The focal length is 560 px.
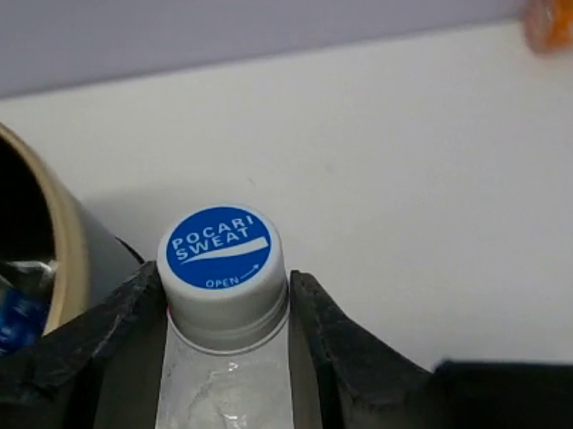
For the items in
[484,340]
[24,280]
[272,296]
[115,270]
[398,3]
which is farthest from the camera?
[398,3]

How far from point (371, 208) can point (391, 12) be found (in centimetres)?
20.7

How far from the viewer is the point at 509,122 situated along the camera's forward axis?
0.605 meters

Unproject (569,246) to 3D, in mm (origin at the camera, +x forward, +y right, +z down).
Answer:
(562, 277, 31)

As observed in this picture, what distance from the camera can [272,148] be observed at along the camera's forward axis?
0.589 m

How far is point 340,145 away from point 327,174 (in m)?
0.035

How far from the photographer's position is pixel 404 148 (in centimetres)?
59.3

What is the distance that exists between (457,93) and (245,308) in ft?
1.803

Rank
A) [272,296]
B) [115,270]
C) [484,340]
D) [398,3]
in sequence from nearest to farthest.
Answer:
[272,296] < [115,270] < [484,340] < [398,3]

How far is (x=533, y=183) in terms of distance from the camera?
1.914 ft

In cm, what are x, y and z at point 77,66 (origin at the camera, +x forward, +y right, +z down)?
(57.3, -22.0, -15.6)

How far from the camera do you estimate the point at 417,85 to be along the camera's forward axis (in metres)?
0.618

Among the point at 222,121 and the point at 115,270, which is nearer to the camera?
the point at 115,270

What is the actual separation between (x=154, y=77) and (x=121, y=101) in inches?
1.79

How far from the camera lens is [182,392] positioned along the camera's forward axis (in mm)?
154

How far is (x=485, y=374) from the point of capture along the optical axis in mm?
34

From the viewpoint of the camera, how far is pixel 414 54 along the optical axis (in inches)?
24.81

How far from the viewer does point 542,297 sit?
546 mm

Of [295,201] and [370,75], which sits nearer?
[295,201]

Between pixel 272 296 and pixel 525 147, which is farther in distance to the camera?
pixel 525 147

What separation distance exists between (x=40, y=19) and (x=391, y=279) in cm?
41.3

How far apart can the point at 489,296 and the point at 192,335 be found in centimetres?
46.7

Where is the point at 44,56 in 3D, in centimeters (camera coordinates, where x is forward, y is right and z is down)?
(55.1, -24.5, -16.1)
